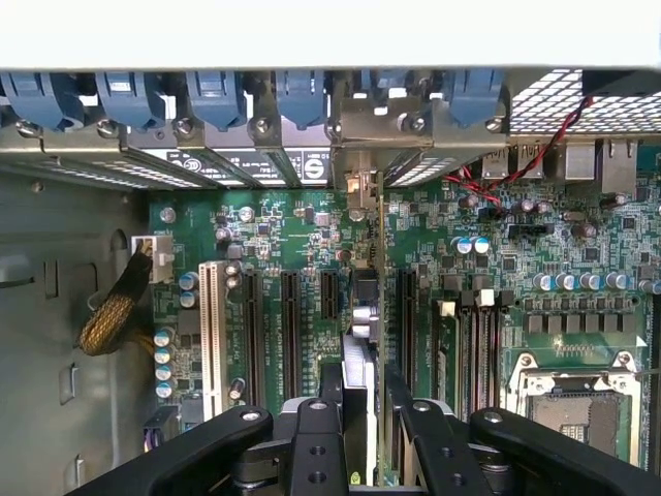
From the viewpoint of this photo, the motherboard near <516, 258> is 21.9cm away.
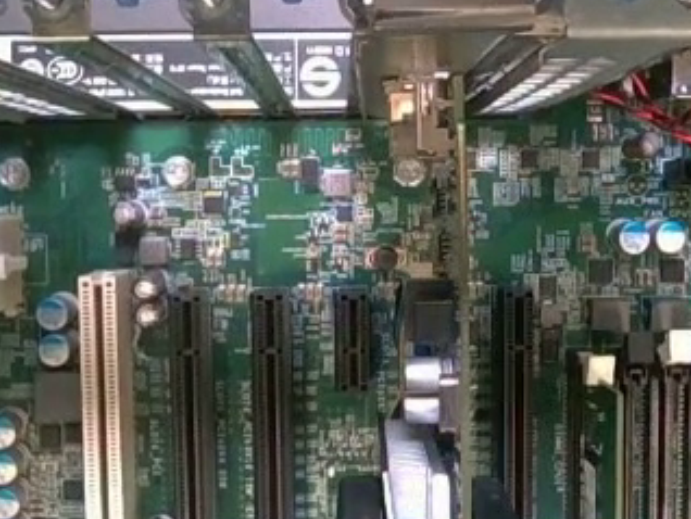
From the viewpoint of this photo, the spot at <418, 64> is 13.5cm away.
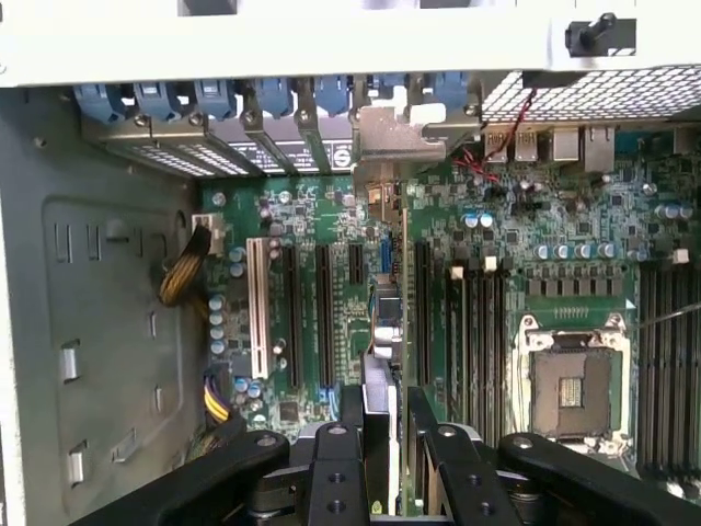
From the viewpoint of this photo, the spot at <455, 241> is 27.0cm away.
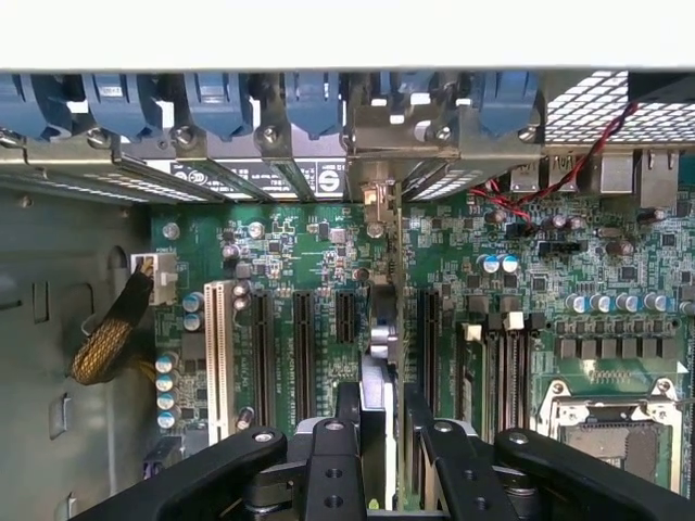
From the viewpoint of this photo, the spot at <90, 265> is 17.2cm away.
